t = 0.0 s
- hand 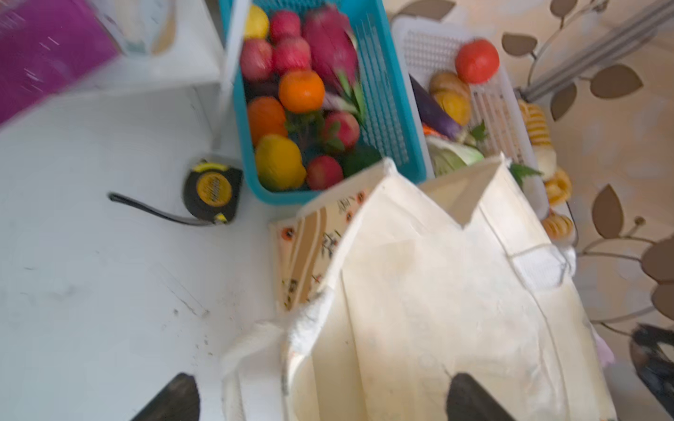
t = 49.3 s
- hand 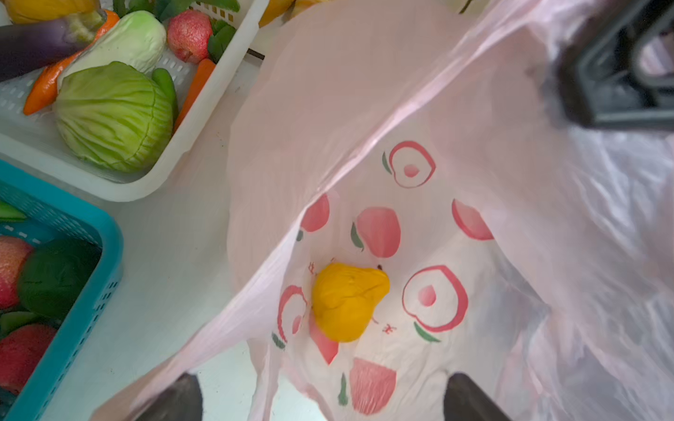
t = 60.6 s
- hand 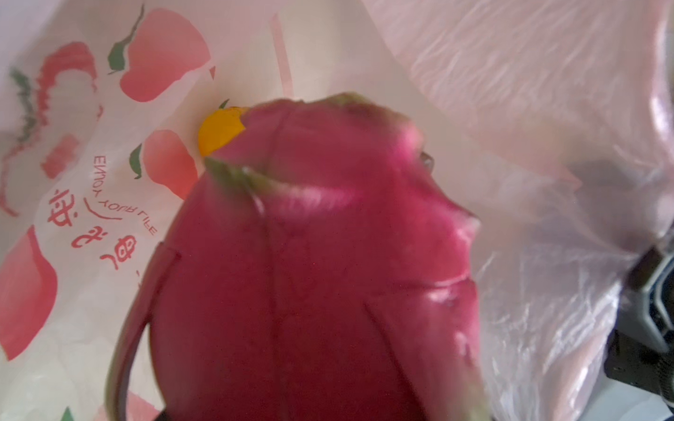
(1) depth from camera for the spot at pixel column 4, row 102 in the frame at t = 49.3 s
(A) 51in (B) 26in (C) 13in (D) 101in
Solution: (C)
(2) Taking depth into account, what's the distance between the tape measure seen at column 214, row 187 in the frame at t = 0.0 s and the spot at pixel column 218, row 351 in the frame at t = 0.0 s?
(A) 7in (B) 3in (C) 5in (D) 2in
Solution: (A)
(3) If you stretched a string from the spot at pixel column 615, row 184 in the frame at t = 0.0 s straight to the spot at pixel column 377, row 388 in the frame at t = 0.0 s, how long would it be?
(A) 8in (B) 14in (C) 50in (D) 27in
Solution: (D)
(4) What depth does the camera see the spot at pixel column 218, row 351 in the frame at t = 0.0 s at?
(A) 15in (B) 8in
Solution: (A)
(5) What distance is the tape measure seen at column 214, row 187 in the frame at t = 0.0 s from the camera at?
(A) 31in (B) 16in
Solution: (B)
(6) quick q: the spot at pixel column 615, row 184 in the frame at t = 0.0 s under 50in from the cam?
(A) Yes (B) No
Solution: (A)
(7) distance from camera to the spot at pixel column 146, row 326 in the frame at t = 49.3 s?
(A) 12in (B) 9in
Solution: (A)
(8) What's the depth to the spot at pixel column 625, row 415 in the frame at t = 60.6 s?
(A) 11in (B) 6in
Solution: (A)
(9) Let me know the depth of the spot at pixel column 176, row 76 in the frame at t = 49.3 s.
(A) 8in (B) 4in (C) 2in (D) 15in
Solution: (D)
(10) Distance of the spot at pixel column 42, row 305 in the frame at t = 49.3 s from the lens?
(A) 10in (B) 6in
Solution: (A)
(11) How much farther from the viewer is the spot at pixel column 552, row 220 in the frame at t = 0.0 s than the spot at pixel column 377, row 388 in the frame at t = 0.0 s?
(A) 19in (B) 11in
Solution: (B)
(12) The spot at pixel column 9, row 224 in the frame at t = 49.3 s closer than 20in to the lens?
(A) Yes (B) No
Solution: (A)
